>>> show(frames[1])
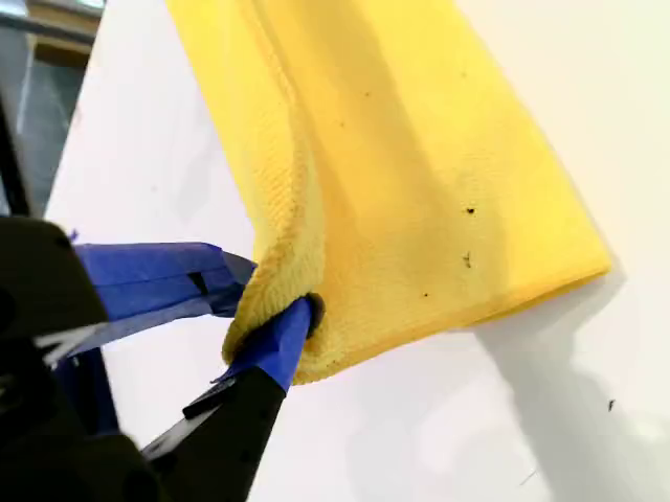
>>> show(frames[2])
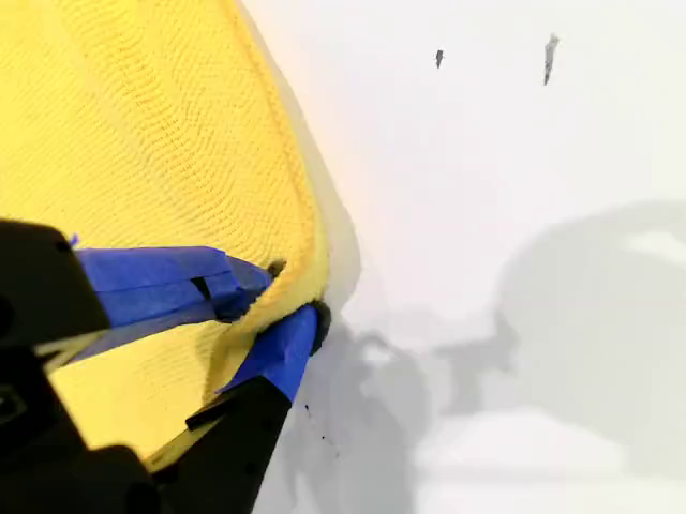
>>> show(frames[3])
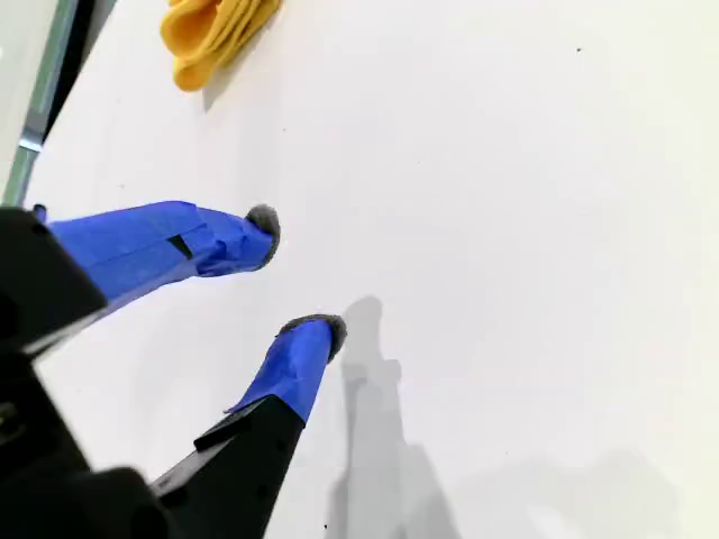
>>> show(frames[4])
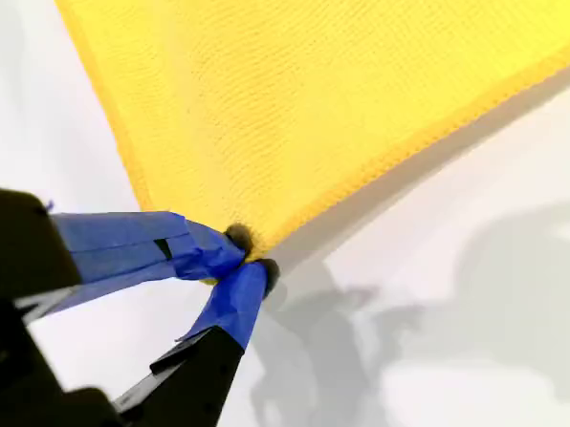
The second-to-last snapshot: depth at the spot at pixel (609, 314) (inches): 4.5
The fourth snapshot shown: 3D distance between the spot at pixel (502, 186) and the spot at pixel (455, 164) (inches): 0.7
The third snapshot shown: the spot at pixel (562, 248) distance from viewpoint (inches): 4.9
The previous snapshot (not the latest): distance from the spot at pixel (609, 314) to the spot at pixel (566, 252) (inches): 0.7
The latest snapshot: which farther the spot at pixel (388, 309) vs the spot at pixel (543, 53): spot at pixel (388, 309)
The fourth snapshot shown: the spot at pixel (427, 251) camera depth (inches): 6.1
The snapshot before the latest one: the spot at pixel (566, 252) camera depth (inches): 4.8
